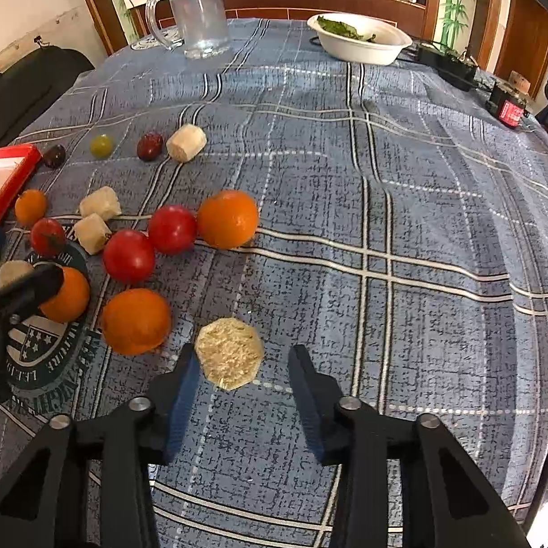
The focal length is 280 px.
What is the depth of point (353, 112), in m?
0.21
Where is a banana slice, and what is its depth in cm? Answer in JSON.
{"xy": [91, 232], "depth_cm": 16.2}
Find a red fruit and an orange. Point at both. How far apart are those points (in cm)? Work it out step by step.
Red fruit: at (171, 225), depth: about 14.4 cm
Orange: at (136, 316), depth: about 12.2 cm
Difference in the image plane: about 4.8 cm
Depth difference = 14.4 - 12.2 = 2.2 cm
Distance = sqrt(difference in the image plane^2 + depth difference^2) = sqrt(4.8^2 + 2.2^2) = 5.3 cm
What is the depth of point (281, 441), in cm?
11.6
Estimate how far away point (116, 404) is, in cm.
13.0
